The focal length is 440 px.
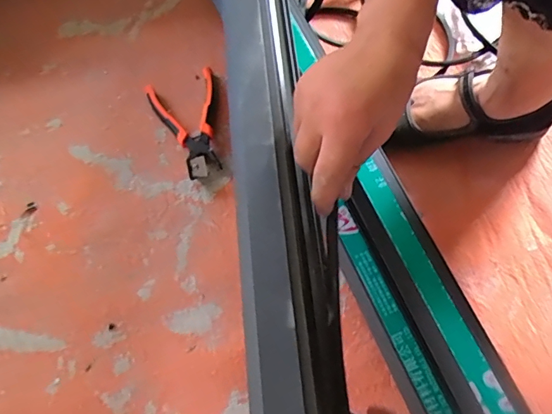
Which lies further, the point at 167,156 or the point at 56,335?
the point at 167,156

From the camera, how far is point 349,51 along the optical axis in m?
0.322

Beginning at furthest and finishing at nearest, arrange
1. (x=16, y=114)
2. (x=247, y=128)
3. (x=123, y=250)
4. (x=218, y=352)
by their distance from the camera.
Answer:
(x=16, y=114) > (x=123, y=250) > (x=218, y=352) > (x=247, y=128)

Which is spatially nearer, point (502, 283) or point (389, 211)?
point (389, 211)

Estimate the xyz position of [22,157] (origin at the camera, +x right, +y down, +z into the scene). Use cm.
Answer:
(-33.2, -6.5, 57.8)

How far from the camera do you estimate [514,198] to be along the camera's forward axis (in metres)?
0.522

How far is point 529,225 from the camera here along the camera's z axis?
0.508 meters

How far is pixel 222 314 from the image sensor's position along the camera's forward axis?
486 millimetres

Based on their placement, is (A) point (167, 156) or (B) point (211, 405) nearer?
(B) point (211, 405)

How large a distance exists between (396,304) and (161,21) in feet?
1.766

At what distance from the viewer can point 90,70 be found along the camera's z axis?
0.623 meters

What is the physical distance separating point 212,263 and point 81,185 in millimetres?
200

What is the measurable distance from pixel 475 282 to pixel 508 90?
0.208m

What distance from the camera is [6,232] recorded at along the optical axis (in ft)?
1.768

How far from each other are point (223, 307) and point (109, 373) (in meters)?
0.134

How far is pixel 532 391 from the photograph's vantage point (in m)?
0.434

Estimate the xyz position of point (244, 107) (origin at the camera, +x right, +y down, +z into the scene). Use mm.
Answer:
(-26, -81, 359)

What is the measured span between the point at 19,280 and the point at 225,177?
26.5cm

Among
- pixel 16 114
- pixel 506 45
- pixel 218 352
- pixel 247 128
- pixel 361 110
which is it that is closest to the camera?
pixel 361 110

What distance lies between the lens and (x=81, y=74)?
61.9 cm

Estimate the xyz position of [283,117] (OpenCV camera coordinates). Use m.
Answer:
(0.007, -0.076, 0.370)

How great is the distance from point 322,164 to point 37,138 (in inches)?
17.92

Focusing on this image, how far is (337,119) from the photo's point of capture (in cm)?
29.4
